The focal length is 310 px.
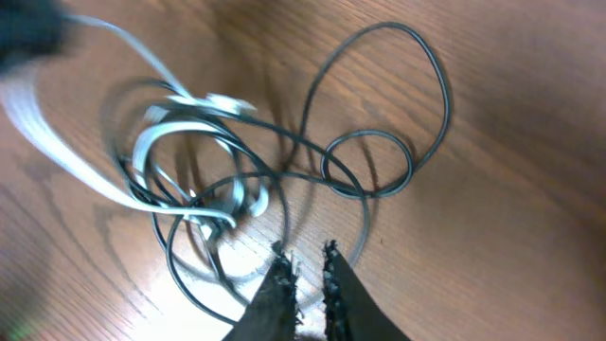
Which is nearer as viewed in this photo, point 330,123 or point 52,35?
point 52,35

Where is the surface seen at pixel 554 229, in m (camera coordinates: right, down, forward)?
(0.213, 0.051, 0.255)

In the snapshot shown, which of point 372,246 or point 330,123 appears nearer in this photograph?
point 372,246

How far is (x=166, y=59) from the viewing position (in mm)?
326

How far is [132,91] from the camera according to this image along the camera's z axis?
1.061 ft

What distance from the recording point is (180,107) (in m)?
0.309

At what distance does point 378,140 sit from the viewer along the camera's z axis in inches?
11.22

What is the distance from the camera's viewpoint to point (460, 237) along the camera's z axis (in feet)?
0.859

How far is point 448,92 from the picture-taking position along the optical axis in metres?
0.286

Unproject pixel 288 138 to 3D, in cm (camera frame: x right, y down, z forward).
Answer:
(-1.1, -2.9, 29.5)

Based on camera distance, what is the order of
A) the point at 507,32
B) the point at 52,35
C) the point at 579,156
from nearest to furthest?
the point at 52,35
the point at 579,156
the point at 507,32

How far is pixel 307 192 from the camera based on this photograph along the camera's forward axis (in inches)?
11.17

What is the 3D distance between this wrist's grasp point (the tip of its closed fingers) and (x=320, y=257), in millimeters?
184

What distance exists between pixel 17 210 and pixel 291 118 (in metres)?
0.297

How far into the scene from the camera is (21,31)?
0.113 metres

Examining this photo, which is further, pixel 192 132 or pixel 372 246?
pixel 192 132

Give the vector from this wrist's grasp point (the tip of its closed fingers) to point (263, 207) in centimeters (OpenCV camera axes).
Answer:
(-3.4, 0.1, 19.1)

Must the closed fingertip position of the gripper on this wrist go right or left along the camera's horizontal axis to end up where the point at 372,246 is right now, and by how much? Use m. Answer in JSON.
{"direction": "right", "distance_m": 0.064}

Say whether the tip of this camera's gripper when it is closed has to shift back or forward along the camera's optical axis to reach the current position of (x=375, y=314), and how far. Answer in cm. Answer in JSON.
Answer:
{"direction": "back", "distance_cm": 3.5}

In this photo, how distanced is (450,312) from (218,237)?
21.1 centimetres

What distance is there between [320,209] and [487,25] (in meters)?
0.239

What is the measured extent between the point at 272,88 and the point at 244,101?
0.030m

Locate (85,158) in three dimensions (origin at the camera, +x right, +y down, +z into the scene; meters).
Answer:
(-0.222, -0.011, 0.315)

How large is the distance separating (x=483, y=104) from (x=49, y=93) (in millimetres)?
448

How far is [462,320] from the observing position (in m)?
0.250

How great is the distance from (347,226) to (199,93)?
0.652 ft

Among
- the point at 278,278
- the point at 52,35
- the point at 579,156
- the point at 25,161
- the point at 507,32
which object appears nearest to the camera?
the point at 278,278
